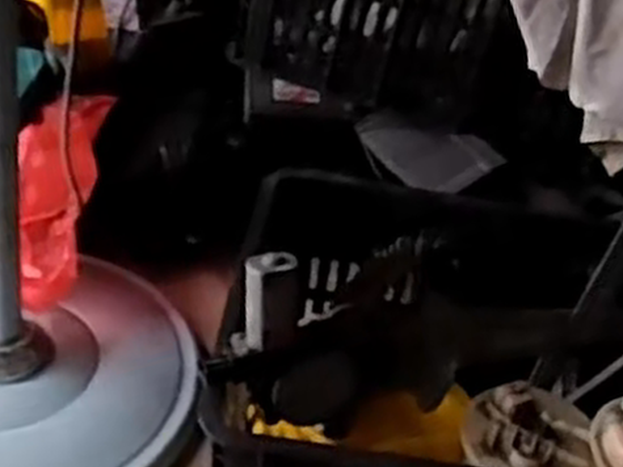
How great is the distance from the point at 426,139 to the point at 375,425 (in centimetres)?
31.1

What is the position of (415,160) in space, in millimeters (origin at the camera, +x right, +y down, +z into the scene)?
(116, -81, 1154)

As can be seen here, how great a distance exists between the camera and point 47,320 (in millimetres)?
1157

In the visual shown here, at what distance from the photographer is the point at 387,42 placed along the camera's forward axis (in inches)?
45.41

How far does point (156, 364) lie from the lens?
1155 mm

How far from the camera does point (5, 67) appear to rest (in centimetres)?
88.1

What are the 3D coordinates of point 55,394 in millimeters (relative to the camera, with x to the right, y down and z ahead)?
(-257, 162, 1094)

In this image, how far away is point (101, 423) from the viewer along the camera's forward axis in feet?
3.545

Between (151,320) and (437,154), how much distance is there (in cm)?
37.5

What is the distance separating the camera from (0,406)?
1.073m

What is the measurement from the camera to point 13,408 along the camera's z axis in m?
1.074

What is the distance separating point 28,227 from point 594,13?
0.650 m

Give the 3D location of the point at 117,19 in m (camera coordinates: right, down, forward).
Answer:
(-0.270, -0.301, 1.478)

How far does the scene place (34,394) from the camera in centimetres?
108.9

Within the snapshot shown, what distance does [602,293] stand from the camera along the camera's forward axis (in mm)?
932

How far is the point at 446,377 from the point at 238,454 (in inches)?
8.07
